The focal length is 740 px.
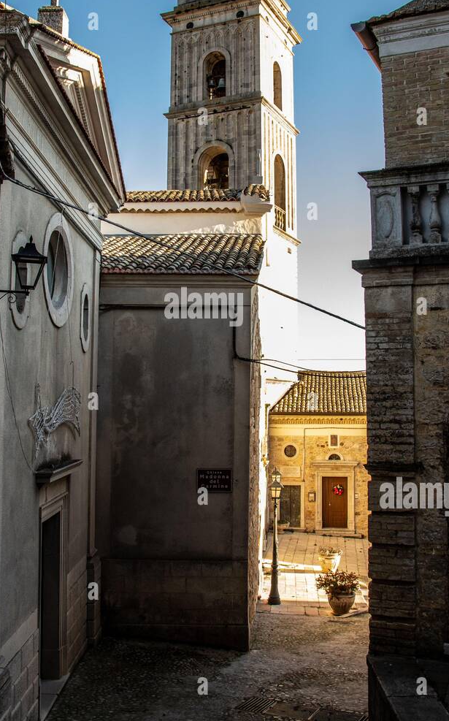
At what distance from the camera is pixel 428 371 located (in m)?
7.33

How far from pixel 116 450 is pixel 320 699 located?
5.04m

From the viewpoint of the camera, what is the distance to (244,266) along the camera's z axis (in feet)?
42.3

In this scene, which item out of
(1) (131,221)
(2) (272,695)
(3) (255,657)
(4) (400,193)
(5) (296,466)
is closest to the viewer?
(4) (400,193)

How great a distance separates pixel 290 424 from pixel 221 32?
18983 millimetres

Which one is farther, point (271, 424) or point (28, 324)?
point (271, 424)

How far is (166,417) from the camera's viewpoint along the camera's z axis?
12632 mm

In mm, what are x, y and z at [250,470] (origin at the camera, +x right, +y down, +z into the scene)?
(427, 1853, 12617)

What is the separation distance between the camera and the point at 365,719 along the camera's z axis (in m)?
9.11

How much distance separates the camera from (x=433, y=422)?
727 centimetres

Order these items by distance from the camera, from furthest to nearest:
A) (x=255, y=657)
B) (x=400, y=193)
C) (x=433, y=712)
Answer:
(x=255, y=657) → (x=400, y=193) → (x=433, y=712)

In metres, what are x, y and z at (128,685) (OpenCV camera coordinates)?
(-1.29, 4.36, 10.10)

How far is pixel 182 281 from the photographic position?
12.8 metres

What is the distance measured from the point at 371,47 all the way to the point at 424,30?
65 centimetres

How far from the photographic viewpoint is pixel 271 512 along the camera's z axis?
2509cm

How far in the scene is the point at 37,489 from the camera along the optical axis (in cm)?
866

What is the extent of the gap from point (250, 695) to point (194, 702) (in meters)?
0.82

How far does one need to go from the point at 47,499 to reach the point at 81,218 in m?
4.18

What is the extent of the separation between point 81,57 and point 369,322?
5.67 m

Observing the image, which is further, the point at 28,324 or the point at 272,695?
the point at 272,695

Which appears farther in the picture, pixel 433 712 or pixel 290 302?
pixel 290 302

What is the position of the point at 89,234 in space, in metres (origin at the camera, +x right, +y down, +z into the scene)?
(-2.10, -1.97, 11.50)

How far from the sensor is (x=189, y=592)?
1240cm
